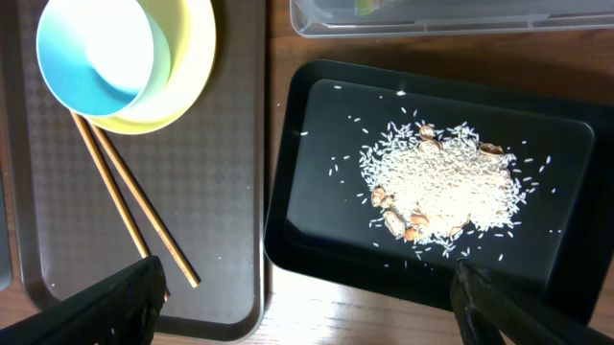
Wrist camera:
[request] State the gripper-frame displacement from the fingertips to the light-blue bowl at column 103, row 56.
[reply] Left: 213 mm, up: 47 mm, forward: 271 mm
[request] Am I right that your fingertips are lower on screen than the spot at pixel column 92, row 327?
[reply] No
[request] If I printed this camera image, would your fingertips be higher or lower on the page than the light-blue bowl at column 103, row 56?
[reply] Lower
